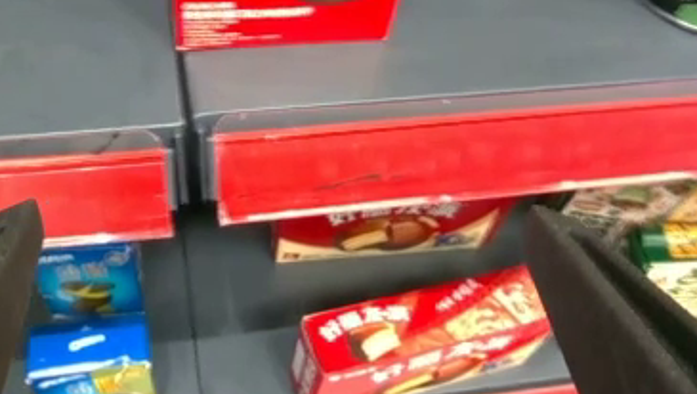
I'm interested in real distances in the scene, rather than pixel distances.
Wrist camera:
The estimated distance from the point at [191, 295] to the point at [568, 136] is 45.7 cm.
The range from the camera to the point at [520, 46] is 30.0 cm.
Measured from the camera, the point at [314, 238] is 65.4 cm away.
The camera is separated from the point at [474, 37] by 29.9 cm.
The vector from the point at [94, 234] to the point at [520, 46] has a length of 20.6 cm.
